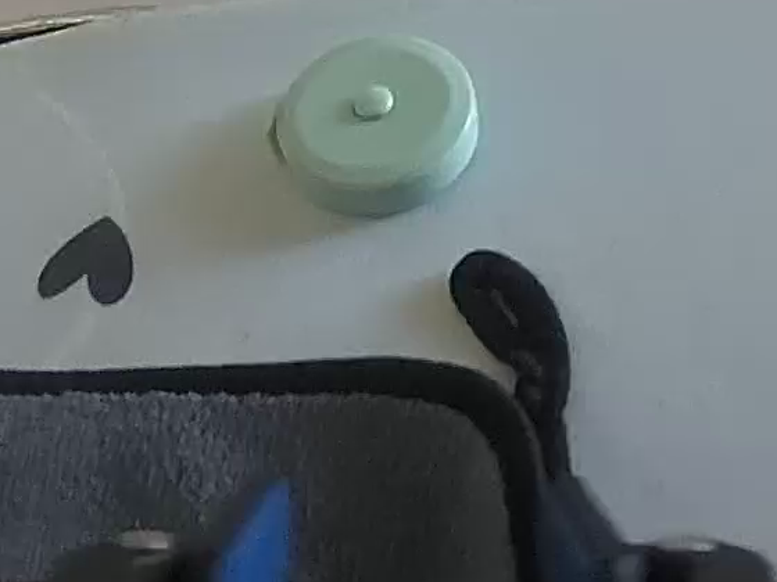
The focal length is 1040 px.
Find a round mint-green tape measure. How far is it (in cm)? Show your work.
Pixel: (380, 129)
Opposite edges: (297, 184), (462, 64)
Size in the image = √((462 - 297)² + (184 - 64)²) = 204 px
True size ≈ 5.1 cm
Distance from the camera = focal length × true size / size in the image = 1040 × 5.1 / 204 = 26.0 cm
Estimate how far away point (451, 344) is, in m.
0.227
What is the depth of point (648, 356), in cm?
21.8
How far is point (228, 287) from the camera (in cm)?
24.6
